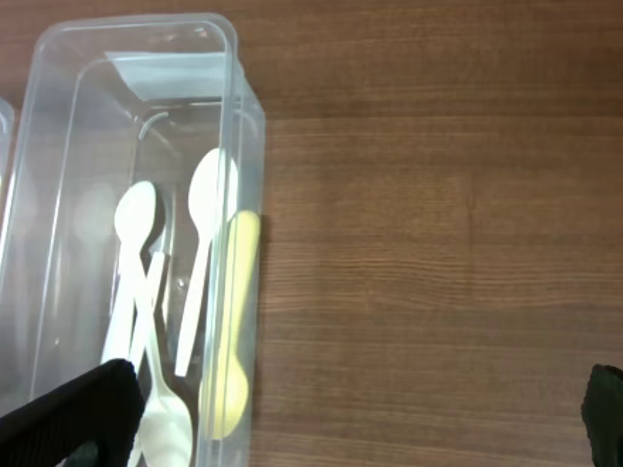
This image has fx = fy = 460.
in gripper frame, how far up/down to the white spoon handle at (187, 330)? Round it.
It's 15 centimeters down.
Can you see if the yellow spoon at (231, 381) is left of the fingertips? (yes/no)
yes
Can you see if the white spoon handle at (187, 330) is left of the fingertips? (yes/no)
yes
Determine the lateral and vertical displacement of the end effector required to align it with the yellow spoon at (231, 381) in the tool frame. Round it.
Shift 9 centimeters left and 16 centimeters down.
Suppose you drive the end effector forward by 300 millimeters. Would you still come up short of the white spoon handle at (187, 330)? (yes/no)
no
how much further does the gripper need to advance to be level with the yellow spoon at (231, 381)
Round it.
17 centimeters along the approach axis.
